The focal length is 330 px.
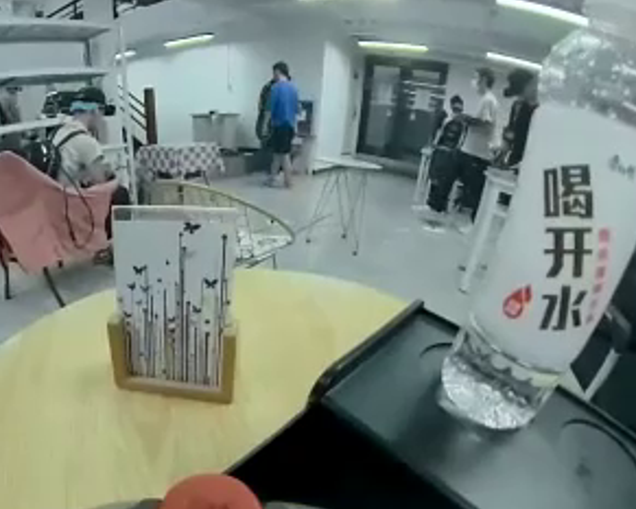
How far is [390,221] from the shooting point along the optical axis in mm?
3764

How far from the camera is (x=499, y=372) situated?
0.164 metres

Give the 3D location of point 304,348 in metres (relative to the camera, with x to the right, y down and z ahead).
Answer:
(-0.010, 0.090, 0.314)

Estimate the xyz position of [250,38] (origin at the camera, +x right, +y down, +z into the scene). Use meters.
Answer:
(-0.899, -3.681, 5.302)

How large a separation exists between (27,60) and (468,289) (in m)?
7.423

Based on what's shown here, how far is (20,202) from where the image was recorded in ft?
3.710

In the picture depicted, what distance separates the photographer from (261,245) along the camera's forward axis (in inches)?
48.57

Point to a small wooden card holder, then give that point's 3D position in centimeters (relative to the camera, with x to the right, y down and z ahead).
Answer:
(173, 309), at (-10.3, 3.7, 22.1)

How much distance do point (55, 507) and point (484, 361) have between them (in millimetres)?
267

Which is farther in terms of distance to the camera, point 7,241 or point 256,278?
point 7,241

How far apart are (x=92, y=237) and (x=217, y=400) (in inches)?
68.15

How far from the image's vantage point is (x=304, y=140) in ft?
19.428

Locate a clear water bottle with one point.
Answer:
[551,212]

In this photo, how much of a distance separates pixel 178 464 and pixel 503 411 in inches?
7.95

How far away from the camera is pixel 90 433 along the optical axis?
17.1 centimetres

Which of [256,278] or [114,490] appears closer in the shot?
[114,490]

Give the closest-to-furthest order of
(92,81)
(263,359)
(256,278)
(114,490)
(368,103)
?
(114,490) → (263,359) → (256,278) → (92,81) → (368,103)

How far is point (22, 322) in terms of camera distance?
1282 millimetres

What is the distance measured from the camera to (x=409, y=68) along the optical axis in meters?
6.116
